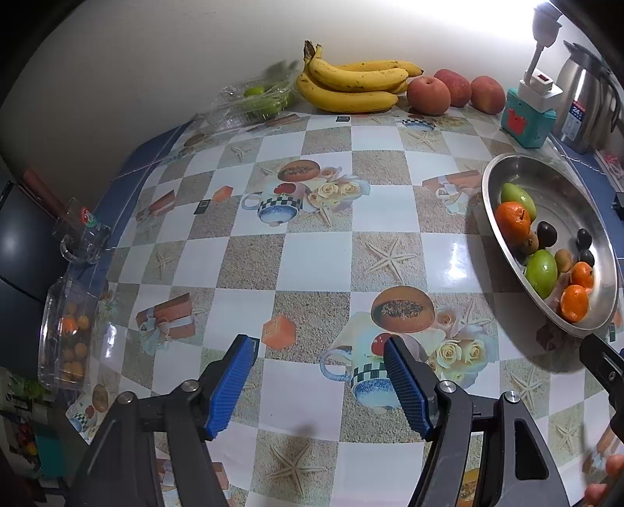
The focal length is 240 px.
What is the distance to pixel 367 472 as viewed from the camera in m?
0.134

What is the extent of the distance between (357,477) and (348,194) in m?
0.268

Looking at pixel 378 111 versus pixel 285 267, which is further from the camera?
pixel 378 111

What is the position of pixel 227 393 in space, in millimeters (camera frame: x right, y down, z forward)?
(-33, 44, 77)

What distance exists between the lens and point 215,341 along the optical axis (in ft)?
0.666

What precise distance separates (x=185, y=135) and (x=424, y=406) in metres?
0.609

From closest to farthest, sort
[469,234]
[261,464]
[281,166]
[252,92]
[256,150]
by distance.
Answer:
[261,464] → [469,234] → [281,166] → [256,150] → [252,92]

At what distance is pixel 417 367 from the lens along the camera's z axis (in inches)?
3.31

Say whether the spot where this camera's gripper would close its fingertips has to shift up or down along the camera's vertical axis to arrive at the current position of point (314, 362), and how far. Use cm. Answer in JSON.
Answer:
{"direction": "down", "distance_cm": 3.4}

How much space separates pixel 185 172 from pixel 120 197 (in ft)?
0.734

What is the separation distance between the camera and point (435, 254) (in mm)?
201

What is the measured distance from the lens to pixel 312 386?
17.3 centimetres

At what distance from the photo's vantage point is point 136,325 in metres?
0.230

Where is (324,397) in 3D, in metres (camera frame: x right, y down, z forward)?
(0.006, 0.095, 0.167)

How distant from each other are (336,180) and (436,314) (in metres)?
0.179

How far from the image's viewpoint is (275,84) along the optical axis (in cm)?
35.9

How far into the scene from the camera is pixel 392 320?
18.4 cm

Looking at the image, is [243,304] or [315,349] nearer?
[315,349]

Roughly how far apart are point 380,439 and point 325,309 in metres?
0.117

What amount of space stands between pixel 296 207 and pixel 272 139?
0.500ft

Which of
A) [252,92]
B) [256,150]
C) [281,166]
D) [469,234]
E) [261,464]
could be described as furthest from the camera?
[252,92]

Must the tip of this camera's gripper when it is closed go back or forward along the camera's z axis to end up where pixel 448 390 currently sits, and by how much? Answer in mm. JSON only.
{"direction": "back", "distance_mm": 63}

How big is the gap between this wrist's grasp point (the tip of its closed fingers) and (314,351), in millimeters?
60

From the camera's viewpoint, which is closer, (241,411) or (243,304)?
(241,411)

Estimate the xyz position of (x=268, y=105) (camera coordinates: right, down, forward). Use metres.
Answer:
(-0.081, -0.286, 0.328)

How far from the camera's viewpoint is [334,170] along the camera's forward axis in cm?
26.6

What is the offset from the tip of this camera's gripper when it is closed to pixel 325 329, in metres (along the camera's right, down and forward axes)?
(0.008, 0.010, 0.061)
